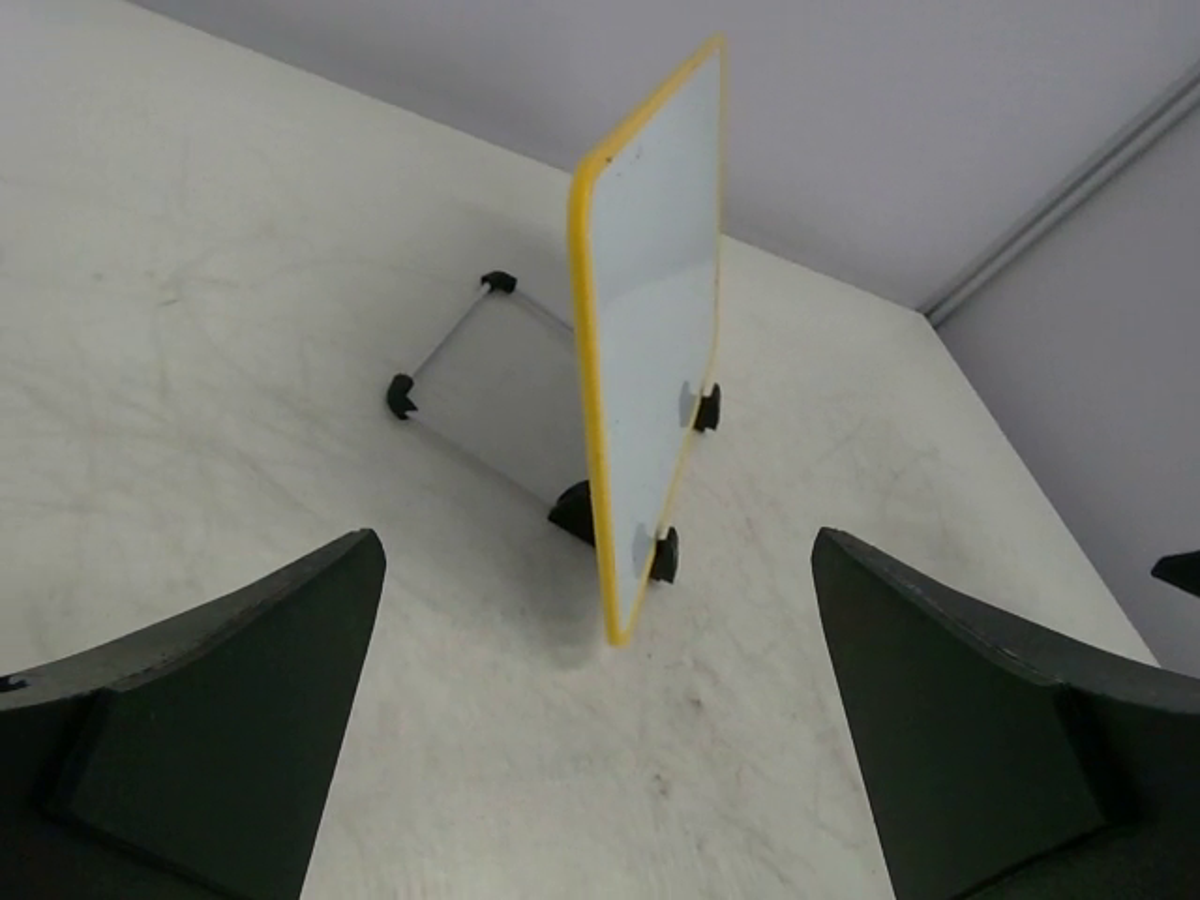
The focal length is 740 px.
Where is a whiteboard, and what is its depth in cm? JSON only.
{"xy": [644, 229], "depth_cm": 28.3}
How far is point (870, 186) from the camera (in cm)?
77.8
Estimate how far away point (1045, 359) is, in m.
0.87
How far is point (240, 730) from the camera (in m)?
0.09
